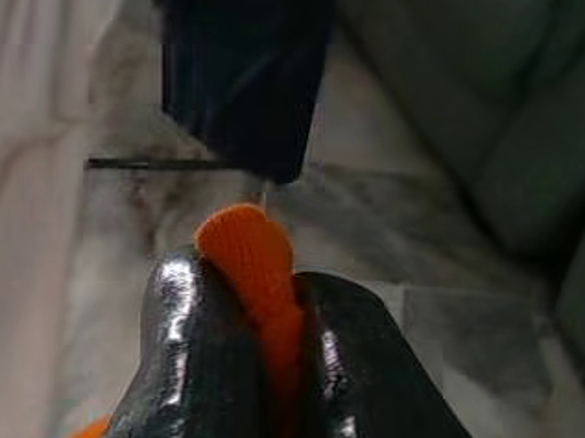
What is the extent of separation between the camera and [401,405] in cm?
6.7

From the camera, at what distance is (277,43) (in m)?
0.60

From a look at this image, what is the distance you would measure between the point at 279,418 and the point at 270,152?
570 mm

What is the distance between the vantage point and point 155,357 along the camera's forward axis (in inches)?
2.79

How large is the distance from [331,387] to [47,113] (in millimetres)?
553

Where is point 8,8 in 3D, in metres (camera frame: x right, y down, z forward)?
(-0.212, -0.157, 0.545)

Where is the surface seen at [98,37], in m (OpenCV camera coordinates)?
(-0.149, -0.138, 0.566)

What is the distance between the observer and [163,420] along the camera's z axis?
0.06m

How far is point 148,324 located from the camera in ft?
0.26

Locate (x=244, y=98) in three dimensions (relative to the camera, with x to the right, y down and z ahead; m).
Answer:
(-0.041, -0.099, 0.627)

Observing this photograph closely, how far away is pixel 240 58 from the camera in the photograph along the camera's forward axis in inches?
24.52

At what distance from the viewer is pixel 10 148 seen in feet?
1.93

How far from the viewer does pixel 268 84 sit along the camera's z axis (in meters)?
0.61

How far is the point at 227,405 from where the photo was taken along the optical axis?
0.210 feet
